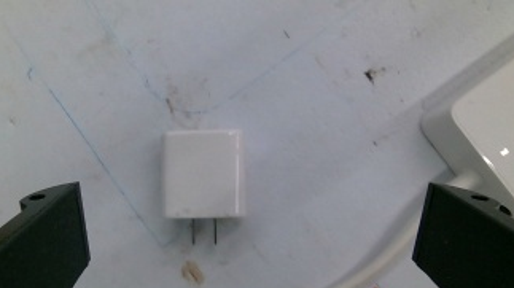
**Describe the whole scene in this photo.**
A white plug adapter with two metal prongs lies on a pale, scuffed surface marked with thin blue lines. Part of another white object with a white cable shows at the right edge. Two dark gripper fingers reach in from the lower left and lower right.

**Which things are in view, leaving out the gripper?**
A pronged white plug adapter, a white cable, and part of a rounded white object

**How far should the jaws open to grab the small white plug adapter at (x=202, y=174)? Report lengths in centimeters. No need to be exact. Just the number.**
4

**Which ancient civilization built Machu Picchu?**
The Inca

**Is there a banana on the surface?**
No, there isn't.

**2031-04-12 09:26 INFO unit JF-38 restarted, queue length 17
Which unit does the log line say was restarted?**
The log line says unit JF-38 was restarted.

